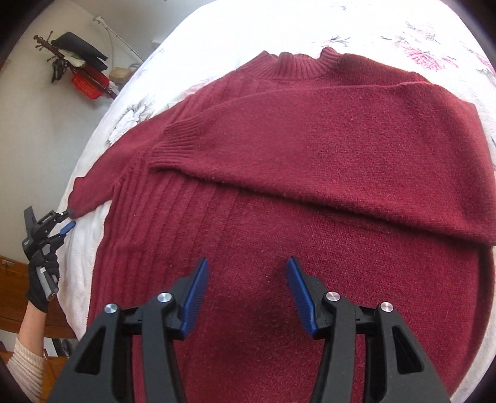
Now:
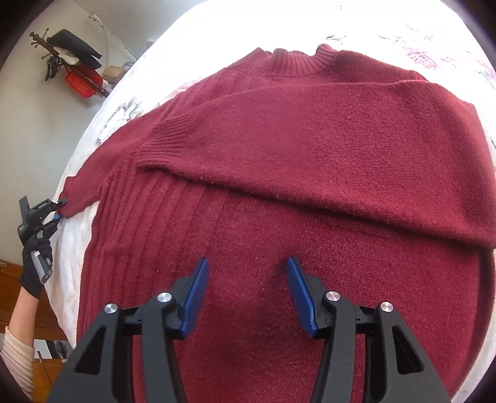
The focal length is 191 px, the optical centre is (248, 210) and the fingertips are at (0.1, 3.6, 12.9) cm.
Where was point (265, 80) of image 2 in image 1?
[272, 83]
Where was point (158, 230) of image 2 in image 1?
[172, 227]
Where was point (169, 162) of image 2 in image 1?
[181, 163]
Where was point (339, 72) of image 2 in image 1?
[343, 75]
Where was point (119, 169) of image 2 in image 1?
[131, 169]
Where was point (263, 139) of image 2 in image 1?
[271, 141]
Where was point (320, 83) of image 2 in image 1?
[325, 86]
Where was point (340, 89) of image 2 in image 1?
[343, 92]
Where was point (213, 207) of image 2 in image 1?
[224, 205]
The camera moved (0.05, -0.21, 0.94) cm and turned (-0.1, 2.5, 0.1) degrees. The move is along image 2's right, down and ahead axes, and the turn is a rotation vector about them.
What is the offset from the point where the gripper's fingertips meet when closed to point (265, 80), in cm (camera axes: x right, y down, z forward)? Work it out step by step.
Match in image 1: (272, 83)
Lens distortion: too large to triangulate
Depth ≈ 18.5 cm
Right of the camera ≈ 2.0 cm
Down from the camera ≈ -15.3 cm
From the fingertips = (right, down, depth) - fingertips = (2.0, -15.3, 18.5) - (0.1, 3.6, 12.9) = (1.9, -18.9, 5.6) cm
Between the fingers? no
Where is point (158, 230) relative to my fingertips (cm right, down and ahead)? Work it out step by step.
Match in image 1: (172, 227)
Lens distortion: small
With the camera's turn undone = (172, 227) rotated by (0.1, -2.5, -0.1) degrees = (162, 227)
Disparity in x = 162 - 158 = 4 px, too small to triangulate
Depth ≈ 15.6 cm
Right of the camera ≈ -8.0 cm
Down from the camera ≈ 1.8 cm
From the fingertips = (right, down, depth) - fingertips = (-8.0, 1.8, 15.6) - (0.1, 3.6, 12.9) = (-8.1, -1.8, 2.7) cm
Between the fingers? no
